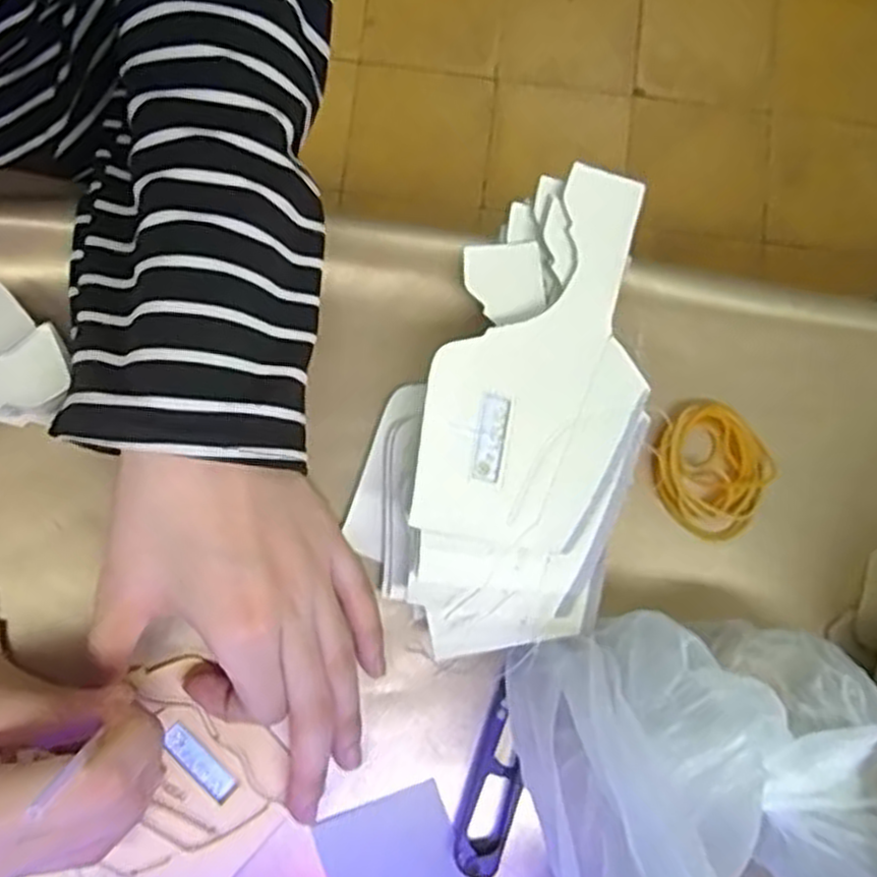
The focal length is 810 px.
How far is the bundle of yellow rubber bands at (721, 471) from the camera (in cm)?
34.9
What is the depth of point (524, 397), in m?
0.320
